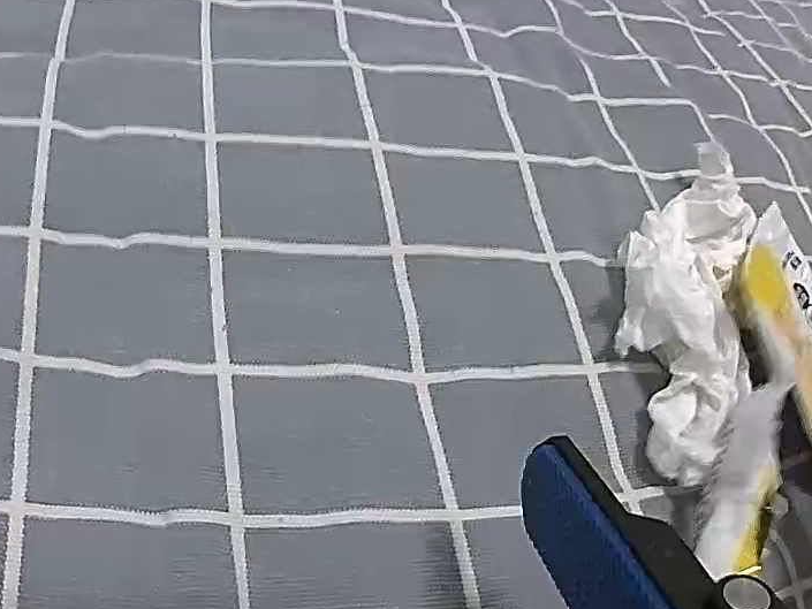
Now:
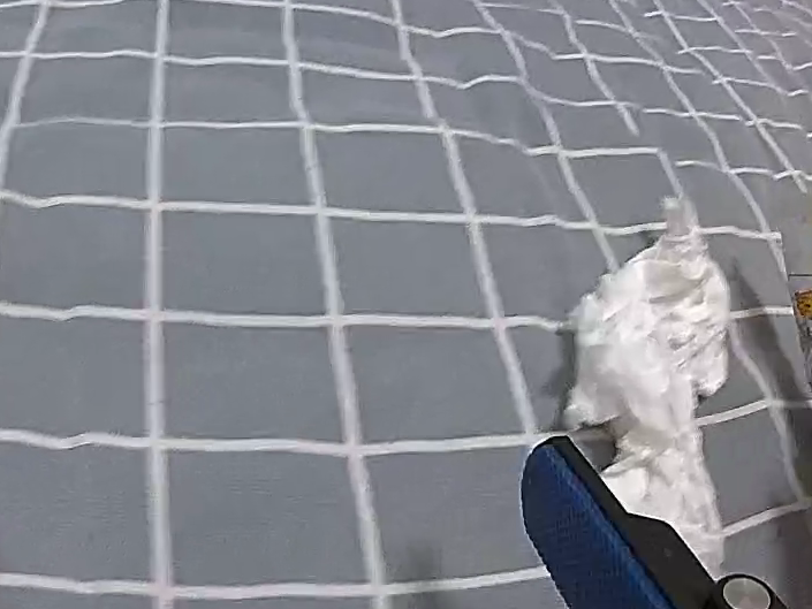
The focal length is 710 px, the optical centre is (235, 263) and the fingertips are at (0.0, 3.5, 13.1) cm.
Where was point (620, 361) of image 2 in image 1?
[666, 285]
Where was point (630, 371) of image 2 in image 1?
[676, 295]
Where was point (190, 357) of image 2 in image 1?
[252, 284]
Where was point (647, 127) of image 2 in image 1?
[679, 81]
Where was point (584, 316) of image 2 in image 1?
[630, 249]
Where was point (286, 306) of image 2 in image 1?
[347, 236]
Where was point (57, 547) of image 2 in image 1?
[121, 477]
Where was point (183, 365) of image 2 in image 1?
[245, 292]
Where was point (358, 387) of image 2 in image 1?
[421, 315]
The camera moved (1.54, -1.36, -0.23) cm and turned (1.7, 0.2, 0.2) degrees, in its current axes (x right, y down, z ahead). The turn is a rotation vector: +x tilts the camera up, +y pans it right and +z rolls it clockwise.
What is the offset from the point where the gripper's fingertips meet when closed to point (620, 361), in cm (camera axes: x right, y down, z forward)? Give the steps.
In image 1: (666, 285)
Lens distortion: too large to triangulate
Depth: about 16.3 cm
Right of the camera: about 10.0 cm
Down from the camera: about 2.5 cm
From the fingertips = (right, down, depth) - fingertips = (10.0, 2.5, 16.3) - (0.0, 3.5, 13.1) = (10.0, -1.0, 3.2) cm
Between the fingers? no
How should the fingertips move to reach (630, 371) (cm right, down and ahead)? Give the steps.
In image 1: (676, 295)
Lens distortion: too large to triangulate
Depth: about 16.1 cm
Right of the camera: about 10.2 cm
Down from the camera: about 2.8 cm
From the fingertips = (right, down, depth) - fingertips = (10.2, 2.8, 16.1) - (0.0, 3.5, 13.1) = (10.2, -0.7, 3.0) cm
Between the fingers? no
